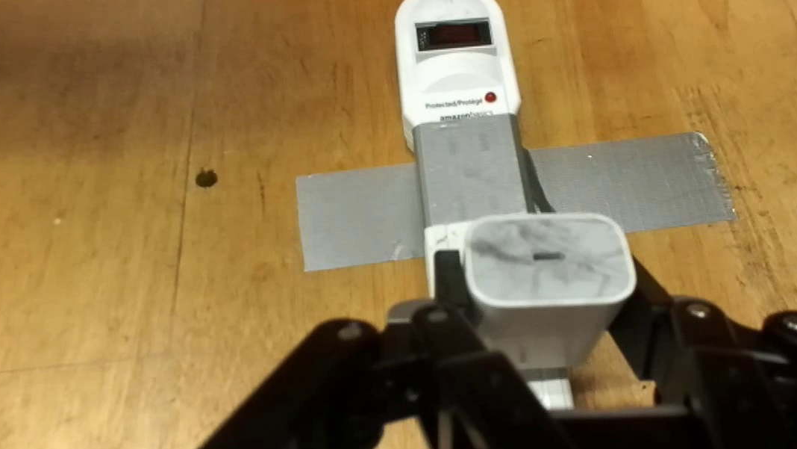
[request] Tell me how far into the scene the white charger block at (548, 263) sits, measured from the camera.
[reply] 0.141 meters
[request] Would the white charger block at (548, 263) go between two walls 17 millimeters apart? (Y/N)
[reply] N
